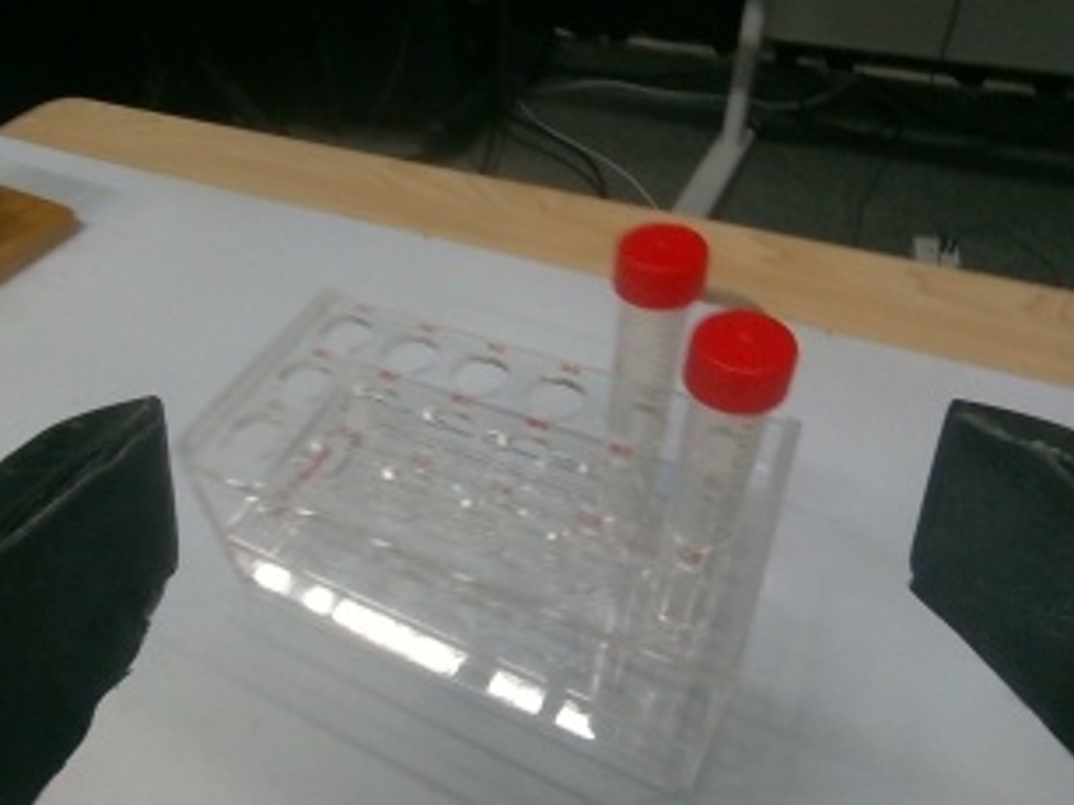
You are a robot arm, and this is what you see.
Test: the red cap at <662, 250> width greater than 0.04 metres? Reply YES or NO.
NO
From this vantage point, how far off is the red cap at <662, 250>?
Close to 6.6 inches.
